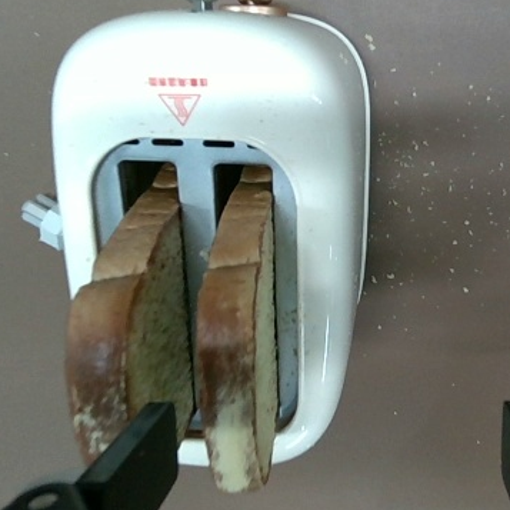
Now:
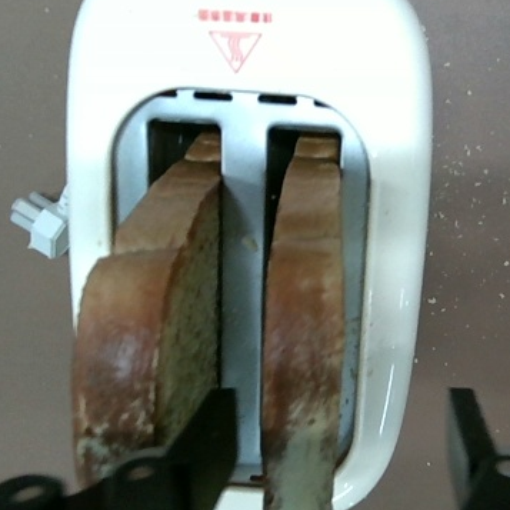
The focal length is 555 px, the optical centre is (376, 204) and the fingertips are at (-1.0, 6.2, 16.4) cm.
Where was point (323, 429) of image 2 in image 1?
[242, 405]
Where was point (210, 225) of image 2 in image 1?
[171, 244]
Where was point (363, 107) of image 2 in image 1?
[286, 149]
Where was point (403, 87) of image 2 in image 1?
[317, 131]
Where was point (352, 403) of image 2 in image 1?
[296, 375]
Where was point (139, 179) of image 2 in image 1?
[116, 206]
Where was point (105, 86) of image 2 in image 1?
[81, 138]
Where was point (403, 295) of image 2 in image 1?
[330, 291]
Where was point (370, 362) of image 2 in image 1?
[307, 344]
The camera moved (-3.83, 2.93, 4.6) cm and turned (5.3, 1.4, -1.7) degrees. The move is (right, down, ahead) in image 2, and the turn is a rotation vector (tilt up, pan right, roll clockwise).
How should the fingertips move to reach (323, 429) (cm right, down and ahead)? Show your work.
In image 1: (242, 405)
Lens distortion: small
Corrected for the turn = (242, 405) rotated by (-5.3, -1.4, 1.7) degrees = (215, 462)
Disparity in x = 215 - 323 = -108 px
Pixels from centre = 215 - 376 = -161 px
Depth = (focal length * move right - pixels from centre * move ahead) / disparity = (555 * (-3.83) - (-161) * 4.6) / (-108) = (-2125.65 - (-740.6)) / (-108) = -1385.05 / (-108) = 12.8 cm
Right of the camera = (x - centre x) * depth / focal length = (323 - 376) * 12.8 / 555 = -1.2 cm
Down from the camera = (y - centre y) * depth / focal length = (429 - 204) * 12.8 / 555 = 5.2 cm
From the fingertips = (right, down, depth) - fingertips = (-1.2, 5.2, 12.8) - (-1.0, 6.2, 16.4) = (-0.2, -1.0, -3.6) cm
Would the fingertips close on that exact spot? maybe
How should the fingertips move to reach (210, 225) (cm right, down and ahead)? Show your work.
In image 1: (171, 244)
Lens distortion: small
Corrected for the turn = (171, 244) rotated by (-5.3, -1.4, 1.7) degrees = (151, 290)
Disparity in y = 290 - 225 = 65 px
Pixels from centre = 290 - 204 = 86 px
Depth = (focal length * move down - pixels from centre * move ahead) / disparity = (555 * 2.93 - 86 * 4.6) / 65 = (1626.15 - 395.6) / 65 = 1230.55 / 65 = 18.9 cm
Right of the camera = (x - centre x) * depth / focal length = (210 - 376) * 18.9 / 555 = -5.7 cm
Down from the camera = (y - centre y) * depth / focal length = (225 - 204) * 18.9 / 555 = 0.7 cm
From the fingertips = (right, down, depth) - fingertips = (-5.7, 0.7, 18.9) - (-1.0, 6.2, 16.4) = (-4.7, -5.5, 2.5) cm
Would the fingertips close on that exact spot? no
